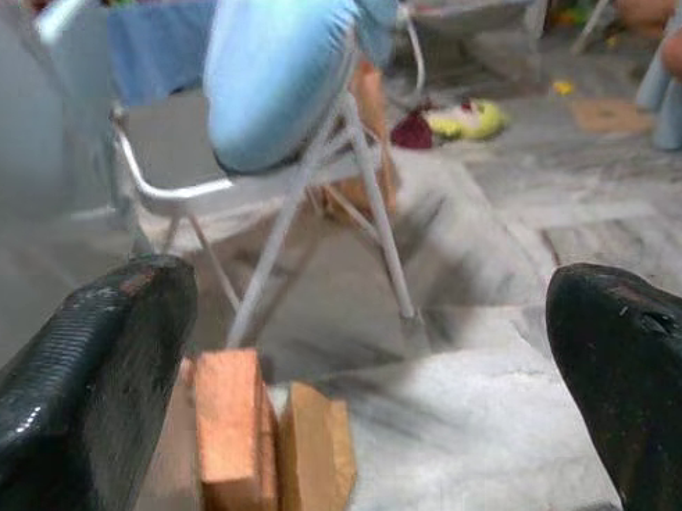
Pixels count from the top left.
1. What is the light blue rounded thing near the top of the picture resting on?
It is resting on a chair with pale metal legs.
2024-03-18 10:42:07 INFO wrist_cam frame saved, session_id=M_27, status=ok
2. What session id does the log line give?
M_27
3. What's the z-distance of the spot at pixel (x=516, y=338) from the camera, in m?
1.089
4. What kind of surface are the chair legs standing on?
They stand on a grey and white floor that looks like stone or marble tiles.
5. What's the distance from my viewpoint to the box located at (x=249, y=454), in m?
0.722
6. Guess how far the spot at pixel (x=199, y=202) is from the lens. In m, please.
0.801
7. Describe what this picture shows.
Between two black gripper fingers, a blurry view shows a metal-legged chair with someone or something in light blue on it, an orange-brown block and a tan piece in front, and scattered items on the floor behind.
